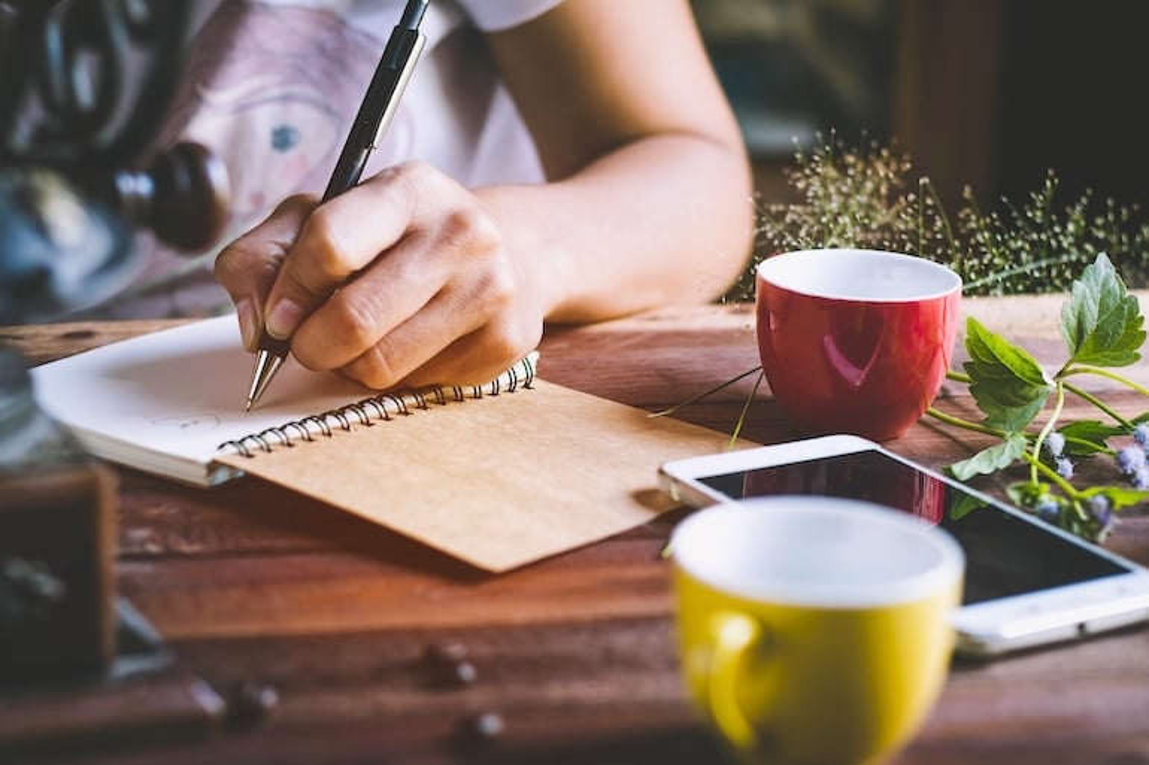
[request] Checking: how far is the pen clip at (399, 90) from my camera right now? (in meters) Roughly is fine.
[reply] 0.63 meters
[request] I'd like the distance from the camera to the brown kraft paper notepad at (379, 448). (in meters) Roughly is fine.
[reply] 0.58 meters
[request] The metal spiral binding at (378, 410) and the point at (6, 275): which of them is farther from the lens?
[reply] the metal spiral binding at (378, 410)
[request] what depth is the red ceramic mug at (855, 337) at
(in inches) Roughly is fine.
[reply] 23 inches
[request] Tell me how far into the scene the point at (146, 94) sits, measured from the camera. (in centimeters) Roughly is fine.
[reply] 83 centimeters
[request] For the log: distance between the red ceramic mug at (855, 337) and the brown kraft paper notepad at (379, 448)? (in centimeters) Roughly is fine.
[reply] 15 centimeters
